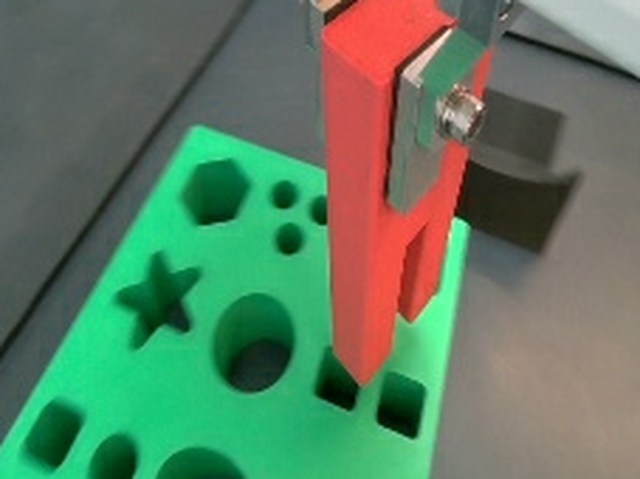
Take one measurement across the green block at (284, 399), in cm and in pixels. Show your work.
Real size ≈ 22.7 cm
Edges: (77, 321), (431, 455)
Apparent size = √((431 - 77)² + (455 - 321)²) = 379 px
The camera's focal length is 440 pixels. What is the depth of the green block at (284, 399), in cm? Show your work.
Distance from the camera = focal length · real size / apparent size = 440 · 22.7 / 379 = 26.4 cm
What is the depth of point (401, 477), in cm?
24.5
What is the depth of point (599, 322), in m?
0.348
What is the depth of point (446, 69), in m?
0.109
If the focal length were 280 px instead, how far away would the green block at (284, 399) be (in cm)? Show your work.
Distance from the camera = focal length · real size / apparent size = 280 · 22.7 / 379 = 16.8 cm
